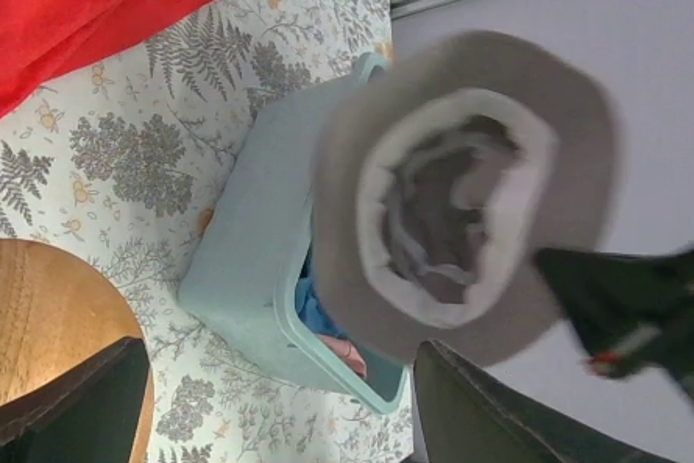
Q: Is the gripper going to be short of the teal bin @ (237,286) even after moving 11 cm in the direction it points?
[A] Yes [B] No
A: [A] Yes
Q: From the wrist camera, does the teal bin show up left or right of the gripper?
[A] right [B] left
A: [B] left
